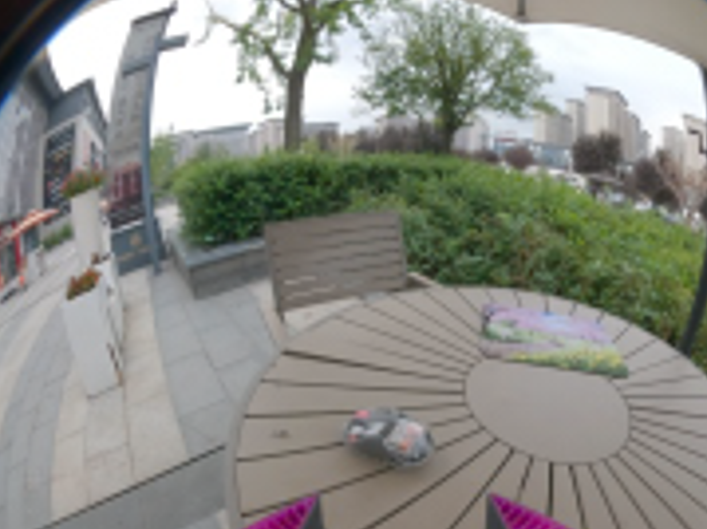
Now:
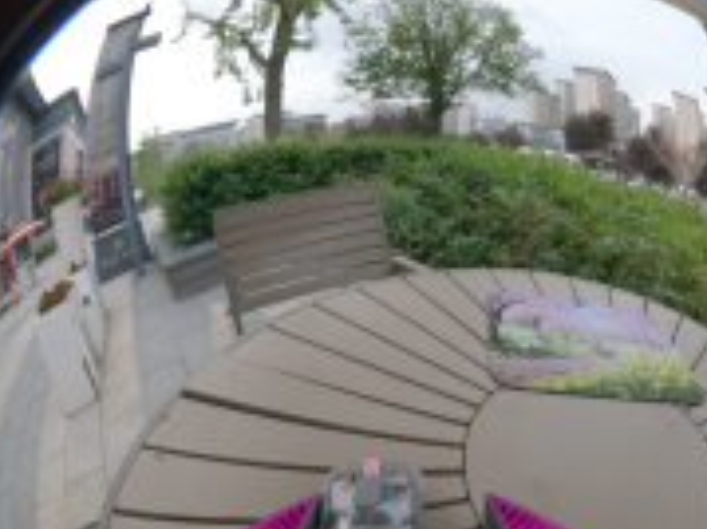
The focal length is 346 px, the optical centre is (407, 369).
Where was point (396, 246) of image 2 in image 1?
[409, 262]
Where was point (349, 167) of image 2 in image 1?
[364, 183]
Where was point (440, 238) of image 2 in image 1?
[447, 257]
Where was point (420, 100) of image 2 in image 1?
[432, 117]
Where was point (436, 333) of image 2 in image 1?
[448, 327]
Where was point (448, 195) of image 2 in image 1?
[456, 216]
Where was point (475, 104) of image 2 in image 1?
[487, 122]
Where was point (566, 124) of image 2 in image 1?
[575, 144]
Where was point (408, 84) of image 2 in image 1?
[422, 102]
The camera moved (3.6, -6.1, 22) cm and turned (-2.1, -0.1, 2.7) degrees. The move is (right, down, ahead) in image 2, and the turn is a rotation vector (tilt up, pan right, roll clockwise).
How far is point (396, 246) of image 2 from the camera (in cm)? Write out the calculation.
Match in image 1: (409, 262)
Lens distortion: small
Without the rotation = (409, 262) rotated by (2.1, 0.1, -2.7) degrees = (404, 248)
Parallax in x = 404 - 396 = 8 px, too small to triangulate
Depth ~ 237.6 cm
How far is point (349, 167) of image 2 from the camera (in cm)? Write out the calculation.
Match in image 1: (364, 183)
Lens distortion: too large to triangulate
Depth ~ 328.4 cm
